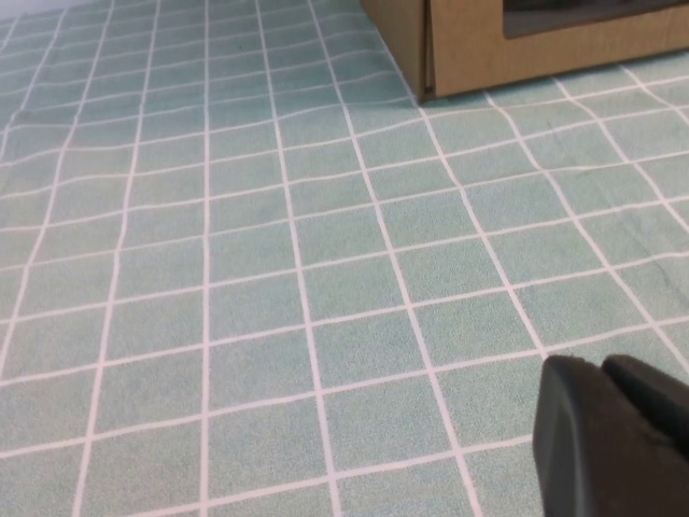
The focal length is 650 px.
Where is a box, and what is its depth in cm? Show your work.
Location: (450, 47)
Edge pixels: (390, 50), (673, 50)
Apparent size = 673 - 390 = 283 px
True size: about 19.1 cm
Distance = focal length * true size / apparent size = 650 * 19.1 / 283 = 43.9 cm
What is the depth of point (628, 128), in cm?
38.7
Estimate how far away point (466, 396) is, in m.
0.26
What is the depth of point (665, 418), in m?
0.09
